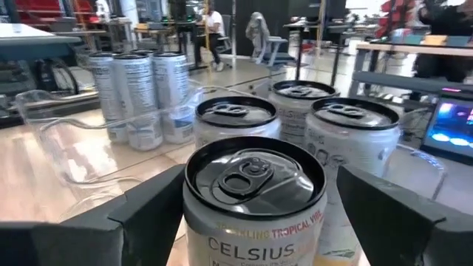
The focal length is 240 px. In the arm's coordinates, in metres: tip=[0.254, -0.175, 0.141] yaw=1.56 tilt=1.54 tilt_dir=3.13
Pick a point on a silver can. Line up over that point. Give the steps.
Silver can: at (253, 199)
Going straight down, the gripper lands at: (263, 175)
Error right in the image ≈ -0.006 m
Error up in the image ≈ -0.026 m
Image right, in the arm's axes = (cos(yaw), sin(yaw)) = (cos(1.56), sin(1.56)) = (0.011, 1.000)
Image up, in the arm's axes = (-sin(yaw), cos(yaw)) = (-1.000, 0.011)
Move = error right × image right + error up × image up = -0.006 × (0.011, 1.000) + (-0.026) × (-1.000, 0.011) = (0.026, -0.006) m
Goal = tip + move = (0.254, -0.175) + (0.026, -0.006) = (0.280, -0.181) m
Distance to move = √(0.026² + (-0.006)²) = 0.027 m
Lined up before the move (within 0.02 m)? 0.027 ≥ 0.02, so no
